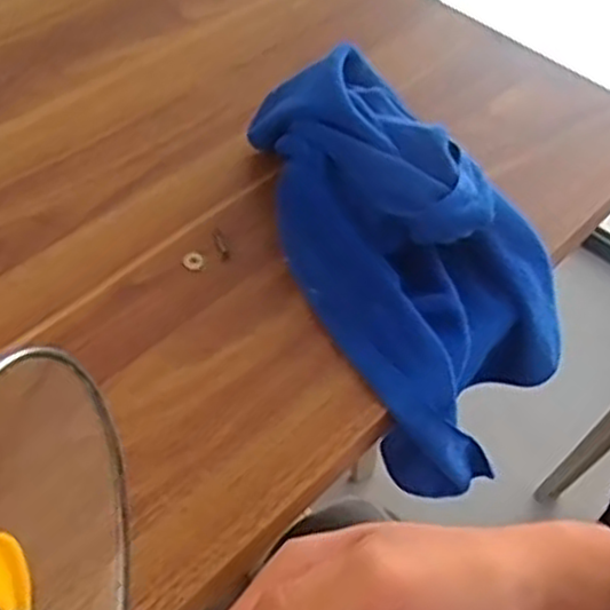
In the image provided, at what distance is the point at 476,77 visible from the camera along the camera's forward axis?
68.6 centimetres

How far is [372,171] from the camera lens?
0.474 metres

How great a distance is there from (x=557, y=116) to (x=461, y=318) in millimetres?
259

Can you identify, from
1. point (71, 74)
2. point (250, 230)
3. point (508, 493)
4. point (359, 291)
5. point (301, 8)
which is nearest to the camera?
point (359, 291)

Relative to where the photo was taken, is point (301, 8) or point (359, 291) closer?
point (359, 291)

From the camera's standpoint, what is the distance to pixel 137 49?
0.662 metres

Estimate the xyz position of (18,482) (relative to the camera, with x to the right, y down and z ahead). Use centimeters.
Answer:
(-14.3, 8.9, 41.1)

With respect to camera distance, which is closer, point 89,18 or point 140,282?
point 140,282

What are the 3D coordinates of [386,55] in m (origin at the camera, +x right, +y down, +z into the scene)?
(0.069, -0.213, 0.700)

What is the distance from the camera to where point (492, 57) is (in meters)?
0.691

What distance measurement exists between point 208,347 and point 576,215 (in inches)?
14.25

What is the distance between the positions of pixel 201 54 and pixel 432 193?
28.9 cm

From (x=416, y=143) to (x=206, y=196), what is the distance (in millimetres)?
154

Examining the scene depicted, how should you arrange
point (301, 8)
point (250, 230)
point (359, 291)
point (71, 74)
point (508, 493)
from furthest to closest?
point (508, 493) > point (301, 8) > point (71, 74) > point (250, 230) > point (359, 291)

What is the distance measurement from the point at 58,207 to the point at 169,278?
0.095 m

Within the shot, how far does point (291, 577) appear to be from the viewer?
0.267 meters

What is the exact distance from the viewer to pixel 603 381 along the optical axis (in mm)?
1454

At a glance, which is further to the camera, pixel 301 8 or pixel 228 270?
pixel 301 8

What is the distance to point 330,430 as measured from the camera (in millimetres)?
450

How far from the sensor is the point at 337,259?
1.581 feet

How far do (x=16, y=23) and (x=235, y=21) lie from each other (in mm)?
183

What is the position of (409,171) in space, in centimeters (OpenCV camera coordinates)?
(5.9, -7.6, 46.9)

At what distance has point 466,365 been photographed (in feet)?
1.612
